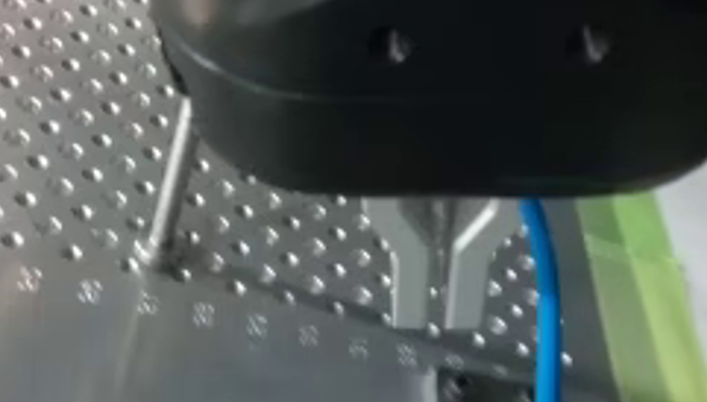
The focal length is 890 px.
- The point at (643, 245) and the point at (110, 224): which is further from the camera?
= point at (643, 245)
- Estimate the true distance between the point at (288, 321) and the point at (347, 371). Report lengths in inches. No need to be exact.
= 1
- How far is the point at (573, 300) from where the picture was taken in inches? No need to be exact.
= 16
